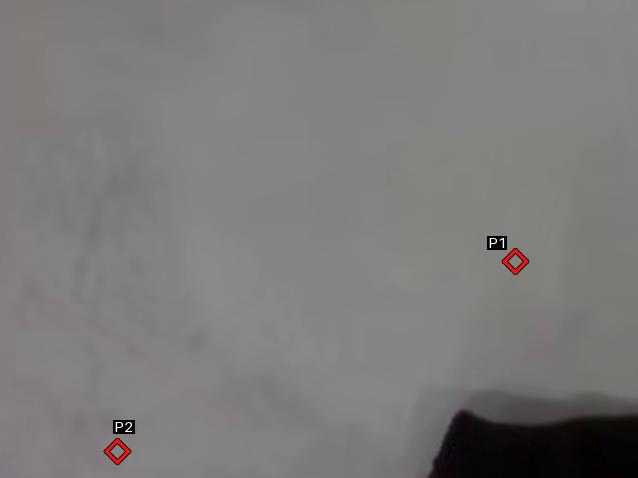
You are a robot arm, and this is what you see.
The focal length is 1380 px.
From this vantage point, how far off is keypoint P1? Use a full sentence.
Keypoint P1 sits 8.2 inches from the camera.
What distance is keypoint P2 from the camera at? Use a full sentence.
Seen from the camera, keypoint P2 lies at a depth of 8.6 inches.
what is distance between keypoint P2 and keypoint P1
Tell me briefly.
Straight-line distance, keypoint P2 to keypoint P1: 2.7 inches.
